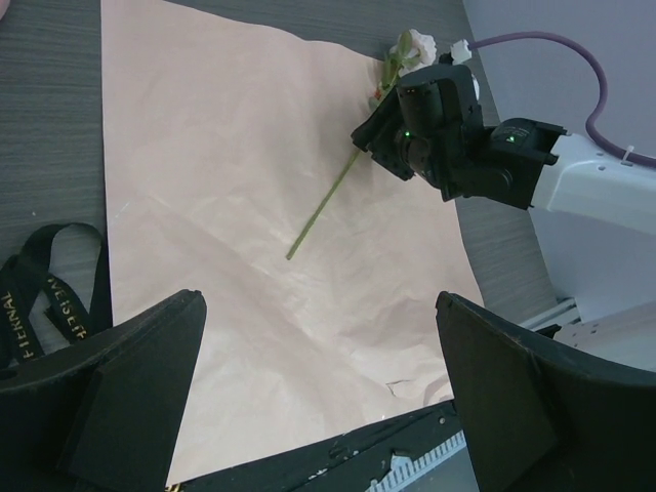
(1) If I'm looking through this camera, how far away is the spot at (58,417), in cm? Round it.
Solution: Around 7 cm.
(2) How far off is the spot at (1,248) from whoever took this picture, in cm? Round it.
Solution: Around 36 cm.
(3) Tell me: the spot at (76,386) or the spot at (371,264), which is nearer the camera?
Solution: The spot at (76,386).
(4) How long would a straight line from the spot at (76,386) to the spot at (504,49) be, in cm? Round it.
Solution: Around 97 cm.
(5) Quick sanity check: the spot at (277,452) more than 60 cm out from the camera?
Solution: No.
